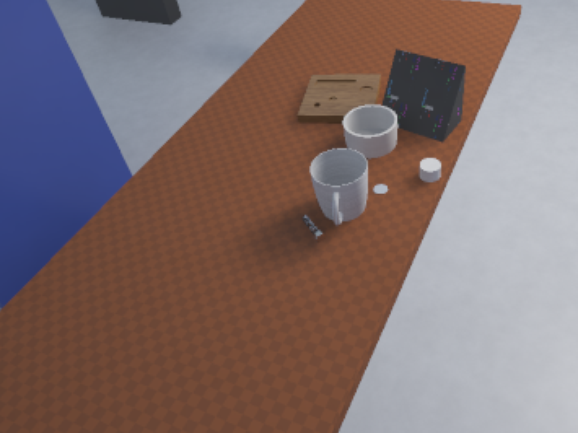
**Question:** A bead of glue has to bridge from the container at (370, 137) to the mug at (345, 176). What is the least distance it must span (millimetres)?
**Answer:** 74mm.

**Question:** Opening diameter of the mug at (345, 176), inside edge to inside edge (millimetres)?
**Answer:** 82mm.

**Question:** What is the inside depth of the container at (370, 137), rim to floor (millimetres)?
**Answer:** 44mm.

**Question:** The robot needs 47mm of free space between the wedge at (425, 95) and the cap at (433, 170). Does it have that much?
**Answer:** Yes.

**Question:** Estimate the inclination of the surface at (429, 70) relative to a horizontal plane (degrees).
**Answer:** 57 degrees.

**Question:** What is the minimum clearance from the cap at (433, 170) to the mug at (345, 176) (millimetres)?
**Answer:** 95mm.

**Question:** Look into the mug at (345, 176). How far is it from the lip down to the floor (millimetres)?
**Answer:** 75mm.

